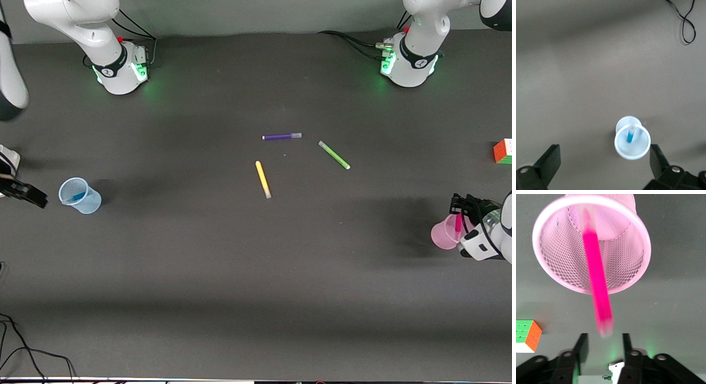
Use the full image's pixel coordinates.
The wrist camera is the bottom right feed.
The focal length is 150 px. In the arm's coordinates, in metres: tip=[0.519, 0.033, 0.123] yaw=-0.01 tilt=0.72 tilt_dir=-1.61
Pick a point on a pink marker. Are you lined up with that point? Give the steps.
Pink marker: at (598, 285)
Going straight down, the gripper lands at: (610, 270)
Gap right in the image: about 0.000 m
Gap up in the image: about 0.087 m (measured parallel to the ground, though from here the point appears below the landing spot)
Image right, in the arm's axes = (cos(yaw), sin(yaw)) = (cos(-0.01), sin(-0.01)) = (1.000, -0.010)
Image up, in the arm's axes = (-sin(yaw), cos(yaw)) = (0.010, 1.000)
Move = gap right * image right + gap up * image up = 0.000 * (1.000, -0.010) + 0.087 * (0.010, 1.000) = (0.001, 0.087) m
Goal = tip + move = (0.519, 0.033) + (0.001, 0.087) = (0.520, 0.120) m
Length of the move = sqrt(0.001^2 + 0.087^2) = 0.087 m
Lined up (within 0.02 m)? 0.087 >= 0.02, so no
